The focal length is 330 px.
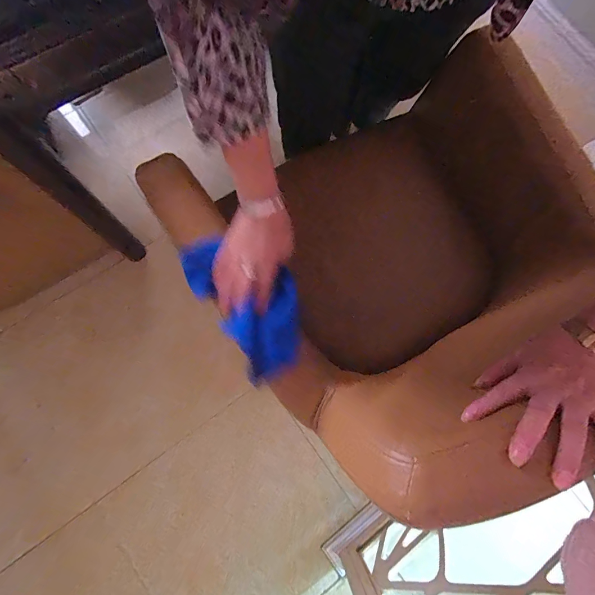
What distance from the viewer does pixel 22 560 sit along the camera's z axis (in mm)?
941

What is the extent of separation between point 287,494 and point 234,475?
6.73 inches

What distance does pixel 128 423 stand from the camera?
40.50 inches

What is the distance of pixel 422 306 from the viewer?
2.370 feet

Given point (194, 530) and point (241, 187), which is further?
point (194, 530)

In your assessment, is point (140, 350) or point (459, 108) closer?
point (459, 108)

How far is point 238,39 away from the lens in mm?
334

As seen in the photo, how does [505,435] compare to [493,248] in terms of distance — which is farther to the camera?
[493,248]

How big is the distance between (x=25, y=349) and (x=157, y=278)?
45.5 centimetres

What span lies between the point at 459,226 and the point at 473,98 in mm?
299

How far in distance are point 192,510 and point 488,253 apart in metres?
1.058

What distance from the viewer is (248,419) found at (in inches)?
41.85

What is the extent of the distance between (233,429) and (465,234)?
86.6 cm

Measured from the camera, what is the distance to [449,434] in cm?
30.5

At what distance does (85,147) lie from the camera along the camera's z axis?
1.334m

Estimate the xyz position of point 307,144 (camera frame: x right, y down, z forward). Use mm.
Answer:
(26, -402, 867)

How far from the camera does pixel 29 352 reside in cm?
104.8

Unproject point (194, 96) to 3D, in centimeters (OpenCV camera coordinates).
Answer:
(-10.0, -19.5, 31.9)

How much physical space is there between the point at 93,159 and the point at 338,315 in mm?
1275

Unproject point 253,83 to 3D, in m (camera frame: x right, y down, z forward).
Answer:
(-0.049, -0.240, 0.370)

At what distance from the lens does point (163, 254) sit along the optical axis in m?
1.167

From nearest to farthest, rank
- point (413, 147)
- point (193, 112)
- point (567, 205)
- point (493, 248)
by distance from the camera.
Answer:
point (193, 112), point (567, 205), point (493, 248), point (413, 147)

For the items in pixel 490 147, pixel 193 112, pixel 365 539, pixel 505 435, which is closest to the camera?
pixel 505 435
